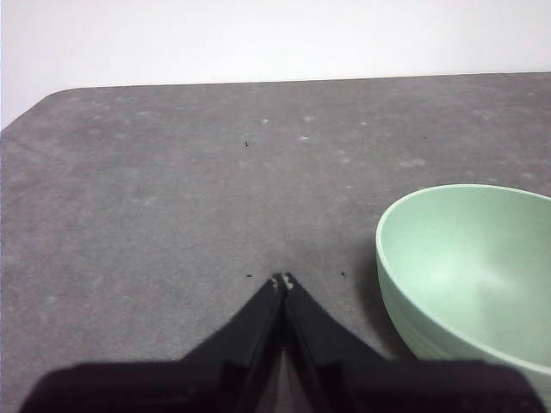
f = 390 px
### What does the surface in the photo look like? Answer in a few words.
A dark grey, speckled surface

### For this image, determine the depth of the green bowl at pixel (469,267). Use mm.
282 mm from the camera.

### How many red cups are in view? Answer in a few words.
There are none

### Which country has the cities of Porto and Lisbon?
Porto and Lisbon are both in Portugal.

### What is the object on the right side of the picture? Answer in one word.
Bowl

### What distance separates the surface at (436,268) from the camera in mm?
I'd estimate 280 mm.

